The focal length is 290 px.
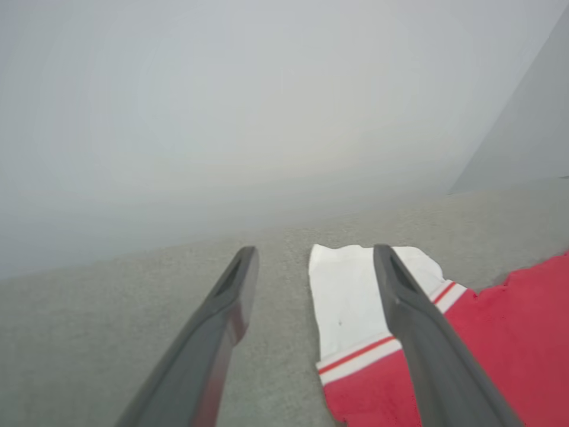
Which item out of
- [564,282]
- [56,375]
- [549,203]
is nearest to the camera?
[56,375]

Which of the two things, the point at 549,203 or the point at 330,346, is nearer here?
the point at 330,346

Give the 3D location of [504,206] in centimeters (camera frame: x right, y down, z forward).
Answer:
(34.7, -1.1, 42.0)

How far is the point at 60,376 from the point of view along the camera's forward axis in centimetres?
22.4

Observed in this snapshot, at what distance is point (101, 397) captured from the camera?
0.21 meters

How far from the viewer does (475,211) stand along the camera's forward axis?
40.4 centimetres

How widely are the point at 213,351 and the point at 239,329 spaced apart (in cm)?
1.6

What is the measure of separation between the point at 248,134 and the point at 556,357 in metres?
0.44

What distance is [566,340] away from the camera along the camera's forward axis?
0.840 feet

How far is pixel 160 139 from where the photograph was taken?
1.311 feet

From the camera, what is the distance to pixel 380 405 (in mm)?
211

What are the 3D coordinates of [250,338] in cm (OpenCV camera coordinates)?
(-2.8, 10.2, 24.7)

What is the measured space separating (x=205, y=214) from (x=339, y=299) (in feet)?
1.00

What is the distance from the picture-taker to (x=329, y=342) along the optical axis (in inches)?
9.63

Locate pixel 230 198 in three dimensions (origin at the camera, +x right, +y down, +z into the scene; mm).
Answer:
(-88, -26, 496)

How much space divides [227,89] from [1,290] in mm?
302

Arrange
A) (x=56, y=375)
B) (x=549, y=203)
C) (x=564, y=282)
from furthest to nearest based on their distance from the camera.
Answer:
1. (x=549, y=203)
2. (x=564, y=282)
3. (x=56, y=375)

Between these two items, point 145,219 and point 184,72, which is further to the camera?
point 145,219

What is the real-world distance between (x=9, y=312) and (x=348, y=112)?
1.435ft

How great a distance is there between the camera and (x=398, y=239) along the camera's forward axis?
13.70 inches

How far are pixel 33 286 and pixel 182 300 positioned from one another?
0.13 m

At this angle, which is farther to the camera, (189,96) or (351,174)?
(351,174)

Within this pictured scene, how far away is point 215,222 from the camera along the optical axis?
52.2 cm
